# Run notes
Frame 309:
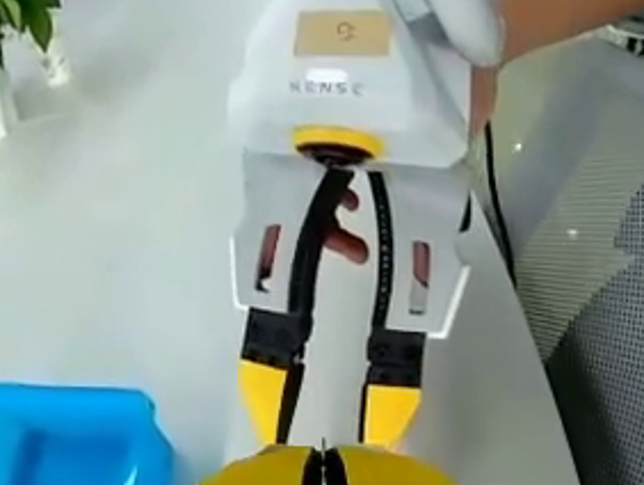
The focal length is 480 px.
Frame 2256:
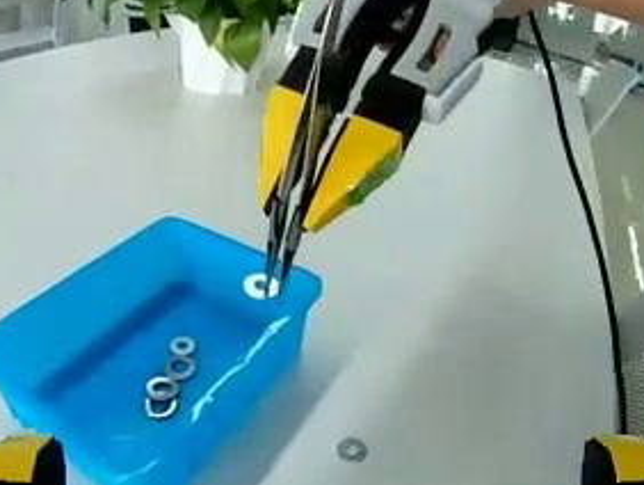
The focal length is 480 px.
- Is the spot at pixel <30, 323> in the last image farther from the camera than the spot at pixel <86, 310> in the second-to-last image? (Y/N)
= N
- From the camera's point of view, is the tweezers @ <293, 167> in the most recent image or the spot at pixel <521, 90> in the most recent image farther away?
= spot at pixel <521, 90> in the most recent image
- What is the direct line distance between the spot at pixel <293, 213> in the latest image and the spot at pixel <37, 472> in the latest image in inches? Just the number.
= 5.3
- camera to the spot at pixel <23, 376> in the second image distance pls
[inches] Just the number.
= 8.8
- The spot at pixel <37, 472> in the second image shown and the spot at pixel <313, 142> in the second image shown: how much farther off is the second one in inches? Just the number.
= 4.1
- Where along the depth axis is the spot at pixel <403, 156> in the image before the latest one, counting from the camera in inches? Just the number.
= 5.5
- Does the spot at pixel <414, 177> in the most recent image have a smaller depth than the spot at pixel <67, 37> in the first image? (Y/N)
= Y
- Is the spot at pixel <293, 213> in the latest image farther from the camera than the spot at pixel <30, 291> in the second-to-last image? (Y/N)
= N
